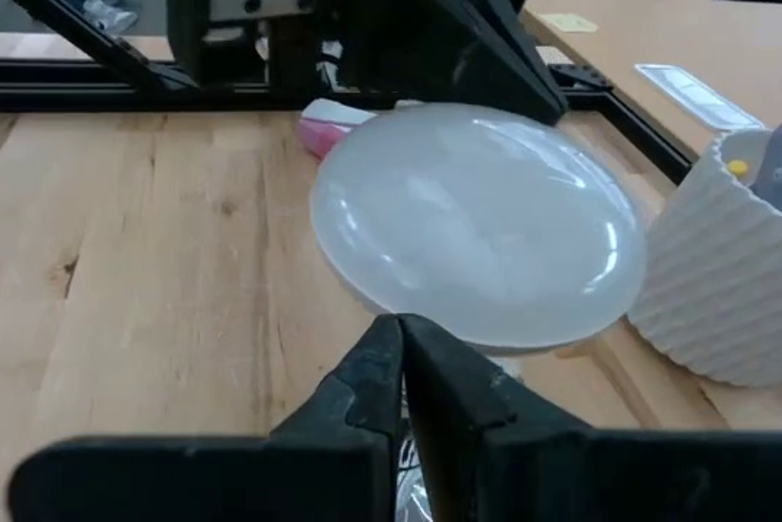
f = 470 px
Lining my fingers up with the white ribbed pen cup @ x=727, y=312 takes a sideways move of 19.0 centimeters to the right.
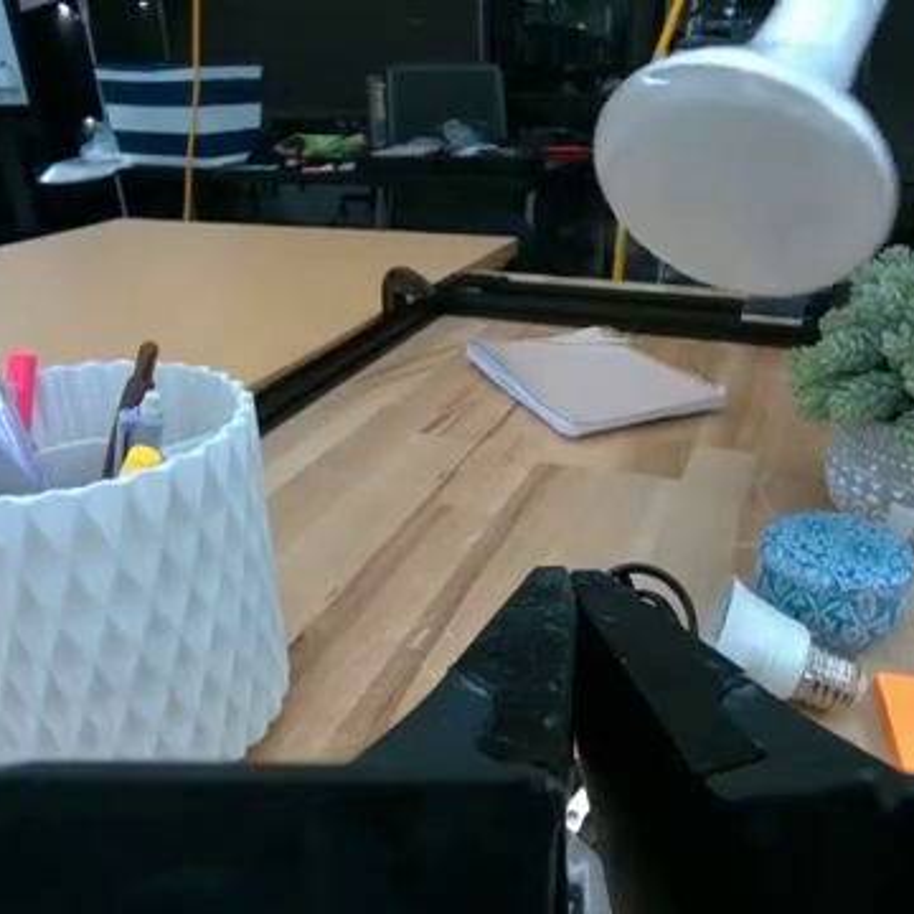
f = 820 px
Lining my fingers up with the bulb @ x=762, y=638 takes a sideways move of 9.6 centimeters to the right.
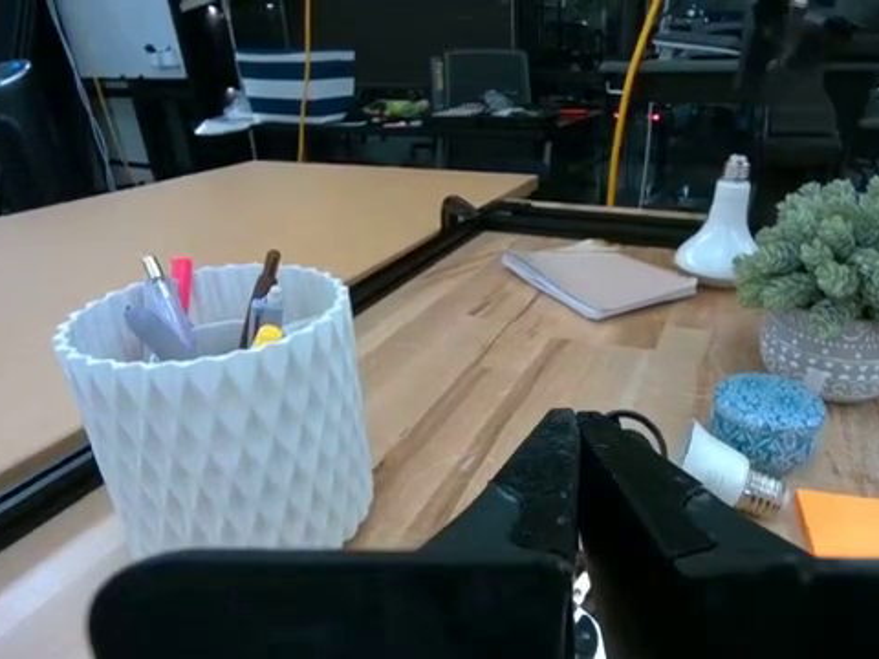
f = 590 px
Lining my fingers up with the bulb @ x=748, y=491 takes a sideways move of 11.7 centimeters to the right.
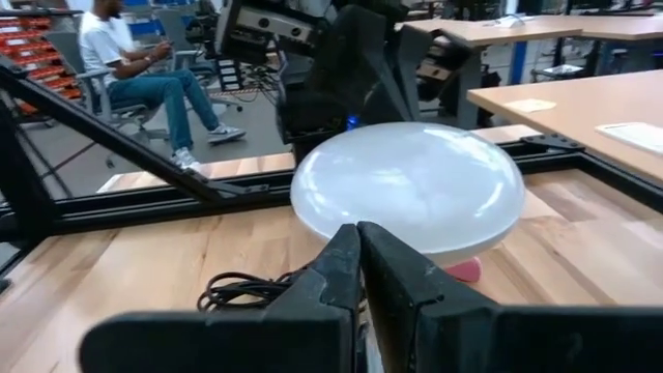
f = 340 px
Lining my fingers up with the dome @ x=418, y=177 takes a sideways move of 2.6 centimeters to the right.
